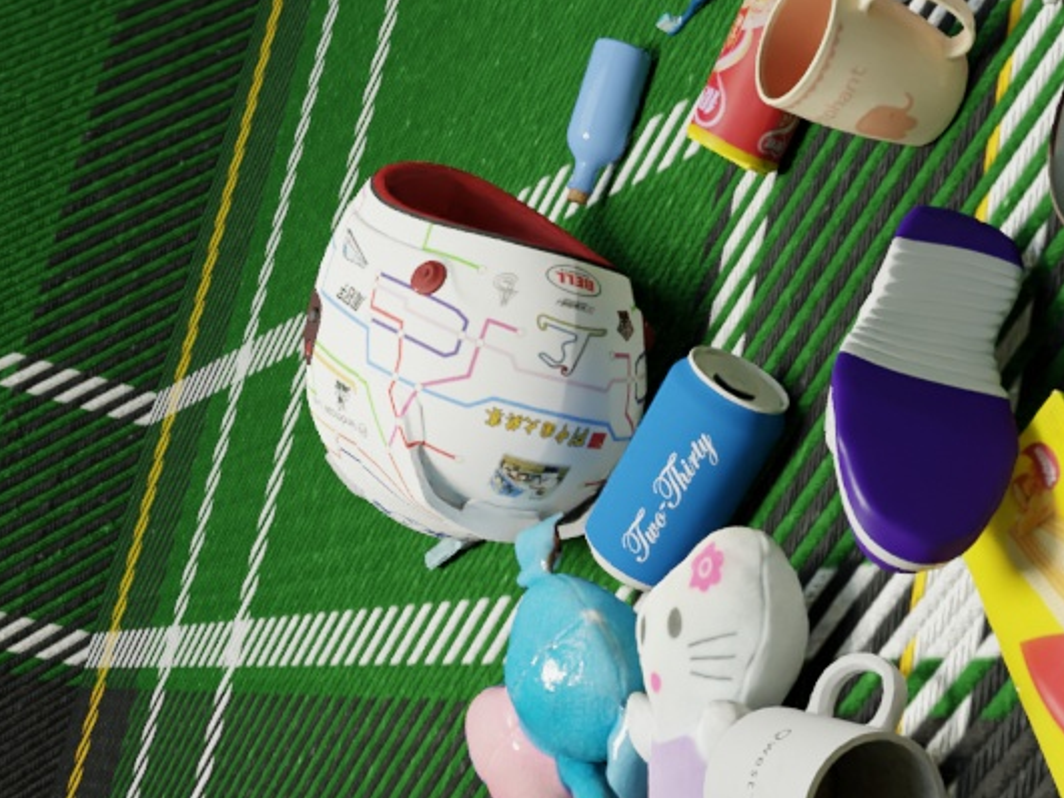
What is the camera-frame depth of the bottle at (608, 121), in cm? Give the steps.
Edges: (626, 43), (576, 205)
Physical span across the view ≈ 13.7 cm
Span in pixels = sqrt((626 - 576)^2 + (205 - 43)^2) = 170 px
Focal length ≈ 1840 px
Depth = focal length * physical span / span in pixels = 1840 * 13.7 / 170 = 148.3 cm
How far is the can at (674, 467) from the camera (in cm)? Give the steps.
Edges: (750, 361), (621, 584)
Physical span across the view ≈ 16.1 cm
Span in pixels = sqrt((750 - 621)^2 + (584 - 361)^2) = 258 px
Depth = focal length * physical span / span in pixels = 1840 * 16.1 / 258 = 114.8 cm
